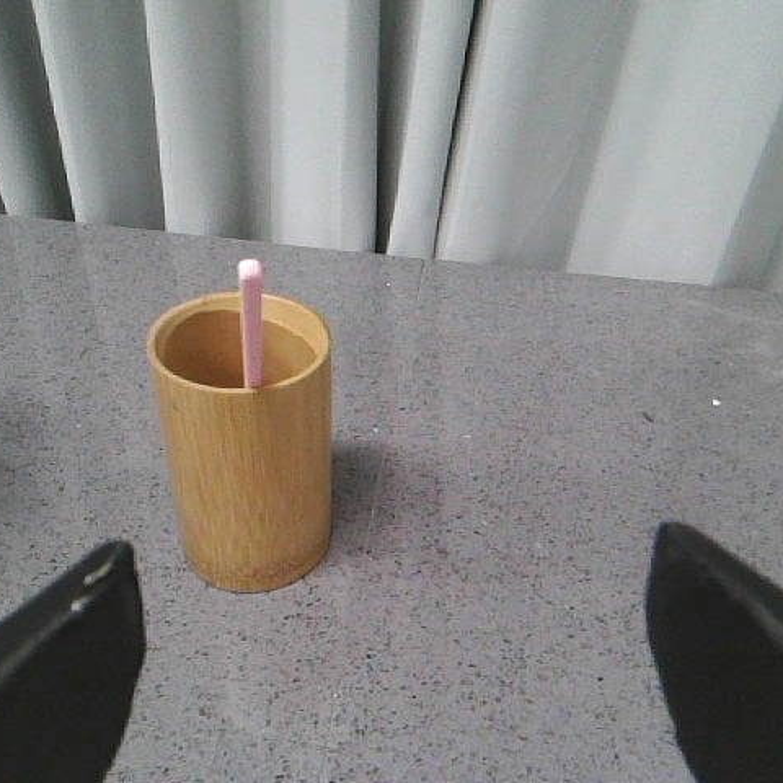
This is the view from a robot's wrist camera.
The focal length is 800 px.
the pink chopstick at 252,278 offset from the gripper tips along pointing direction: 14.9 cm
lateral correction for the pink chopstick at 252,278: left
